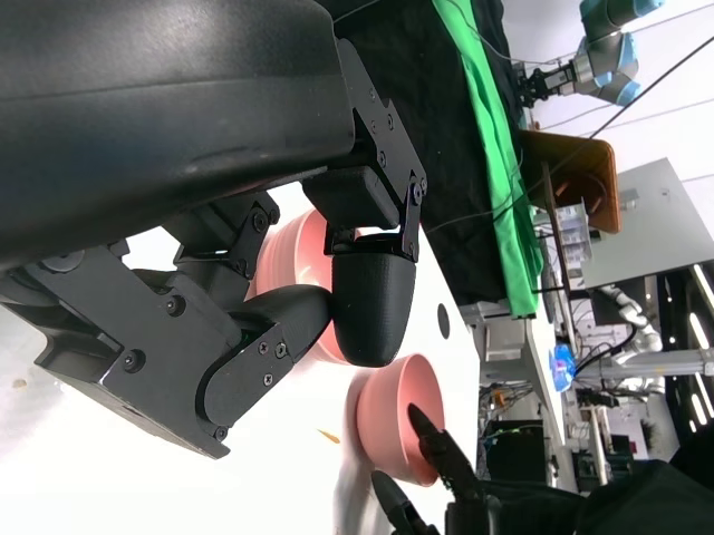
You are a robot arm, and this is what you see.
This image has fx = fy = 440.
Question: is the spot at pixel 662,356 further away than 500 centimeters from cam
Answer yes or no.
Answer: No

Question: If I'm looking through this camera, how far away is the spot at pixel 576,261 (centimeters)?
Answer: About 114.4 centimeters

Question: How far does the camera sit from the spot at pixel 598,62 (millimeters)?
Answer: About 1182 millimeters

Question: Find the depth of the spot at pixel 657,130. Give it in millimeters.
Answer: About 2106 millimeters

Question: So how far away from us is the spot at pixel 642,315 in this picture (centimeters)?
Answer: About 269.8 centimeters

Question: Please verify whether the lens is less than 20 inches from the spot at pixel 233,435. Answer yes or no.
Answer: Yes

